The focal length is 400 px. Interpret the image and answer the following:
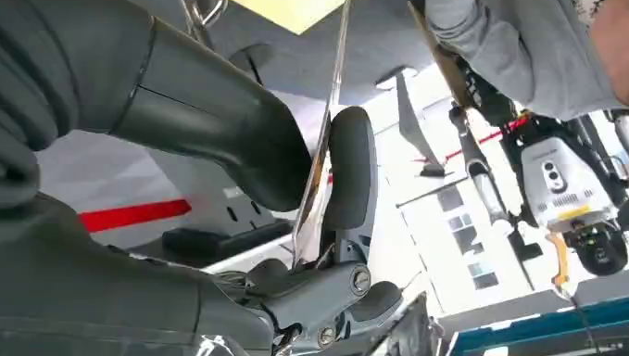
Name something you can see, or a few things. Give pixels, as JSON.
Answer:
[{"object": "card", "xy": [322, 152]}]

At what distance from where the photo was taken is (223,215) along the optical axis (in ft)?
3.623

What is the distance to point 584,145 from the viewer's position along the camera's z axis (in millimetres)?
1582

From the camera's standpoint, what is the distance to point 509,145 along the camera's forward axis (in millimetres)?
1804

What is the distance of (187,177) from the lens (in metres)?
1.126

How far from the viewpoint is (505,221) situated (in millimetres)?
1803
